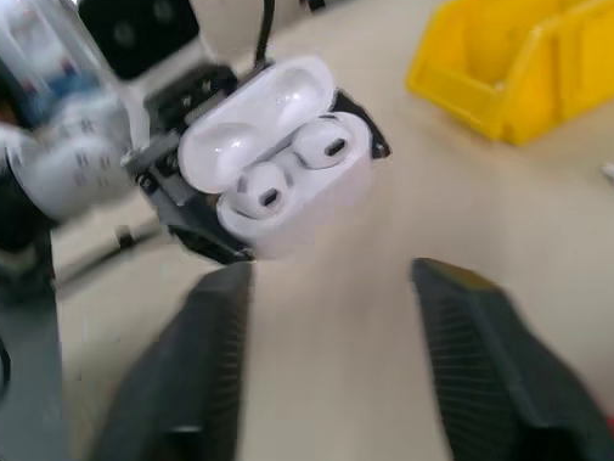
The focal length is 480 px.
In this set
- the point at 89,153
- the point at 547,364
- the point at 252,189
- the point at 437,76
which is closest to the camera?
the point at 547,364

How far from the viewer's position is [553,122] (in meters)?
0.35

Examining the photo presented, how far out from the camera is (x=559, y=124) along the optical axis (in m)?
0.36

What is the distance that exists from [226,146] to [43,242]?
226 mm

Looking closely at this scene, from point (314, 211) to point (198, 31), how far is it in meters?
0.10

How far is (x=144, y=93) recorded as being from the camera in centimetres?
21.2

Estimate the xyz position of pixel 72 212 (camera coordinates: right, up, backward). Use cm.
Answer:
(-14.8, 1.2, -30.3)

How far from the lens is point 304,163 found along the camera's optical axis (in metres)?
0.16

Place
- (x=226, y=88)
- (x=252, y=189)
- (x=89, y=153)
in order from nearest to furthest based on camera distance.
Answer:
(x=252, y=189), (x=226, y=88), (x=89, y=153)

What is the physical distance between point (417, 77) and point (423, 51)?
0.070 feet

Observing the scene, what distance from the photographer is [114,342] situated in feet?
1.17

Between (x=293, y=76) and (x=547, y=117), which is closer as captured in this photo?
(x=293, y=76)

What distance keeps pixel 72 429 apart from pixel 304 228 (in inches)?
9.70

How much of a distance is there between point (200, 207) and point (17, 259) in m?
0.20

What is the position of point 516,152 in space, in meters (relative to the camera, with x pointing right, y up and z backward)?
(0.152, 0.057, -0.349)

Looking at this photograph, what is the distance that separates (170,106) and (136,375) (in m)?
0.17

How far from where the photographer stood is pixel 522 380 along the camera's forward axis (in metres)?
0.06

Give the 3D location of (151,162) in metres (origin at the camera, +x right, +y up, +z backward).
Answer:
(-0.066, 0.029, -0.205)

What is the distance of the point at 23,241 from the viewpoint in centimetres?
30.3

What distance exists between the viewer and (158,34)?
19.7 centimetres

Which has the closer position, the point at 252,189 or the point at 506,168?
the point at 252,189

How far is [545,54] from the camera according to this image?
315 mm

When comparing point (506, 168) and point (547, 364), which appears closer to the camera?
point (547, 364)
